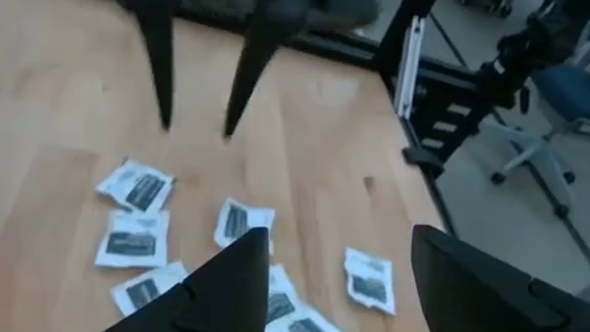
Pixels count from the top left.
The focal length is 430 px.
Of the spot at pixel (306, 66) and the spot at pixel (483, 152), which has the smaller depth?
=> spot at pixel (306, 66)
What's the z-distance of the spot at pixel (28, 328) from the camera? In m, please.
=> 0.271
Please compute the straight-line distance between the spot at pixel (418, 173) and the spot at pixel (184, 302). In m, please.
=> 0.508
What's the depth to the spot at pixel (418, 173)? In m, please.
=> 0.543
